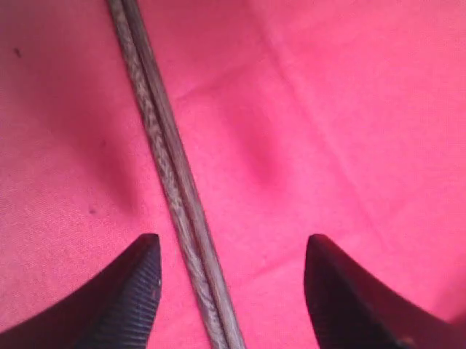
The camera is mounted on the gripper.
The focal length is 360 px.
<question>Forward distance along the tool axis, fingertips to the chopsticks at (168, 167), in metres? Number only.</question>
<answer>0.021</answer>
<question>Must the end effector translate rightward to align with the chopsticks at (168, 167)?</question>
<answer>No.</answer>
